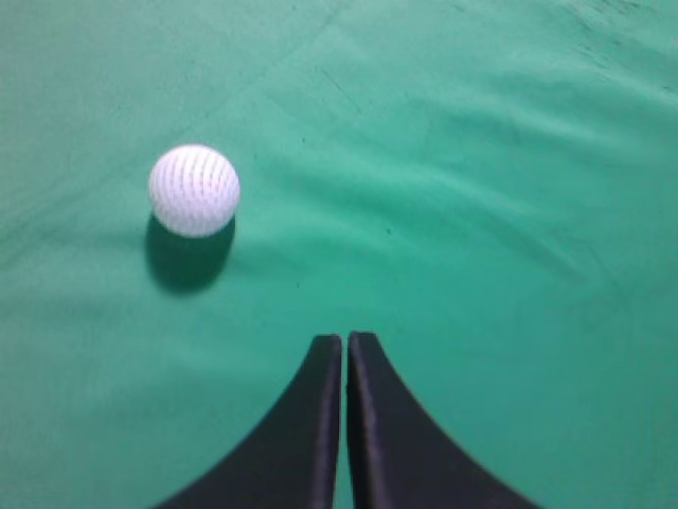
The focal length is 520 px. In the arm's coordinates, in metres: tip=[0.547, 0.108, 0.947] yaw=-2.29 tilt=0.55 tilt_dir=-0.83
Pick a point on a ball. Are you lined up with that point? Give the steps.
Ball: at (194, 182)
Going straight down, the gripper lands at: (324, 349)
Gap right in the picture ≈ -0.059 m
Gap up in the picture ≈ 0.071 m
Picture right, in the arm's axes = (cos(yaw), sin(yaw)) = (cos(-2.29), sin(-2.29)) = (-0.659, -0.752)
Picture up, in the arm's axes = (-sin(yaw), cos(yaw)) = (0.752, -0.659)
Move = gap right · picture right + gap up · picture up = -0.059 · (-0.659, -0.752) + 0.071 · (0.752, -0.659) = (0.092, -0.002) m
Goal = tip + move = (0.547, 0.108) + (0.092, -0.002) = (0.639, 0.106) m
Distance to move = √(0.092² + (-0.002)²) = 0.092 m
Lined up (within 0.02 m)? 0.092 ≥ 0.02, so no
